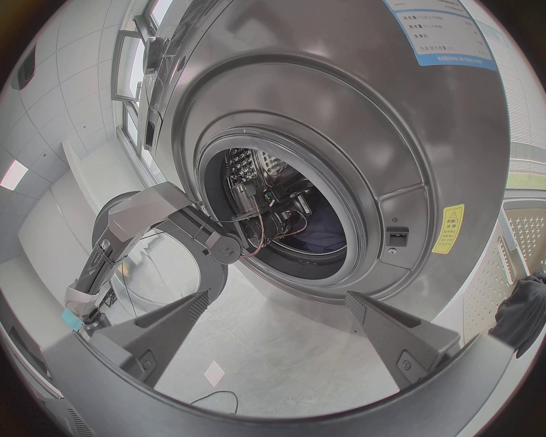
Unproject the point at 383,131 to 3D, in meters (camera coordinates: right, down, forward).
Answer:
(0.075, -0.059, 0.076)

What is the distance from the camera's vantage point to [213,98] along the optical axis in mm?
131

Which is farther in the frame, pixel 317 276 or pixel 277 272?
pixel 277 272

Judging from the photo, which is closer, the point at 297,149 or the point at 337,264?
the point at 297,149

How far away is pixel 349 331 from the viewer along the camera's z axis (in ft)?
1.22

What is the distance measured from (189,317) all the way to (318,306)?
0.37 metres

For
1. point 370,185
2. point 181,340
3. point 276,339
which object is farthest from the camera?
point 276,339

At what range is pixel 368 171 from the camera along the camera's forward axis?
10.4cm

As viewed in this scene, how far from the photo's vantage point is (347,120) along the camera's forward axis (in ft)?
0.29

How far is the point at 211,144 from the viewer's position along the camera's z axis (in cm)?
17.9

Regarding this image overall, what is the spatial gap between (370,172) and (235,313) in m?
0.81

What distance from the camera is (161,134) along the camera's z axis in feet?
0.75

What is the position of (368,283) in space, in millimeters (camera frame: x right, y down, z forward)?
(144, 100, 187)

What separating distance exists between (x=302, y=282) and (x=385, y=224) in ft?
0.79

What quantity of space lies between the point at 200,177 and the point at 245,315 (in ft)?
2.18

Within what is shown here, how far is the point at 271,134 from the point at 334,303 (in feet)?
1.11

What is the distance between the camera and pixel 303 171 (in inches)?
5.26

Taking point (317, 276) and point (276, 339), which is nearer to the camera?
point (317, 276)

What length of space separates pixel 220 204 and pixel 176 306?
298 mm

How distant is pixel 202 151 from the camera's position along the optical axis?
0.20m

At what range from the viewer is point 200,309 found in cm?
8.2

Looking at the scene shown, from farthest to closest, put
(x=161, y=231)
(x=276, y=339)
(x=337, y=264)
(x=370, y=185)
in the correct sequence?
(x=276, y=339), (x=161, y=231), (x=337, y=264), (x=370, y=185)

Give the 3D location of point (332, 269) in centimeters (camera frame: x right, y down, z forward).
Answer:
(11.1, 9.6, 25.4)
